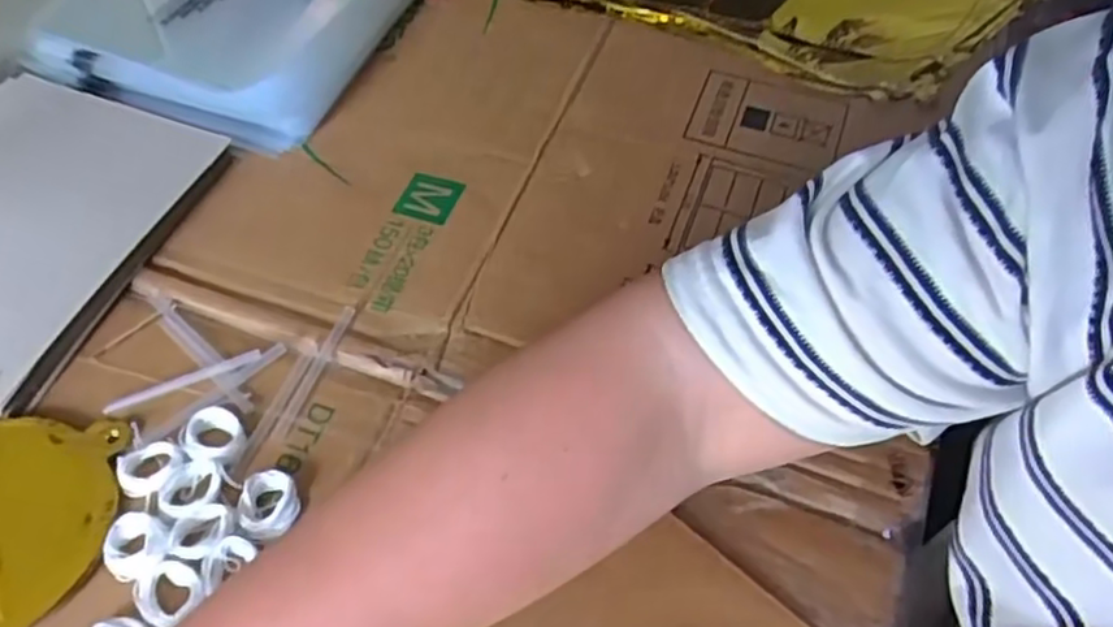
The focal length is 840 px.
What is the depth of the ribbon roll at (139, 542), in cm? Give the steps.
Edge pixels: (131, 511), (131, 581)
Real size ≈ 3.1 cm
Apparent size = 581 - 511 = 70 px
Distance = focal length * real size / apparent size = 840 * 3.1 / 70 = 37.2 cm
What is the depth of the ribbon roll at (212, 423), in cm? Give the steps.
Edge pixels: (178, 435), (246, 435)
Real size ≈ 3.3 cm
Apparent size = 246 - 178 = 68 px
Distance = focal length * real size / apparent size = 840 * 3.3 / 68 = 40.8 cm
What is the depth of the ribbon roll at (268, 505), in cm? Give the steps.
Edge pixels: (268, 469), (268, 540)
Real size ≈ 3.2 cm
Apparent size = 540 - 469 = 71 px
Distance = focal length * real size / apparent size = 840 * 3.2 / 71 = 37.9 cm
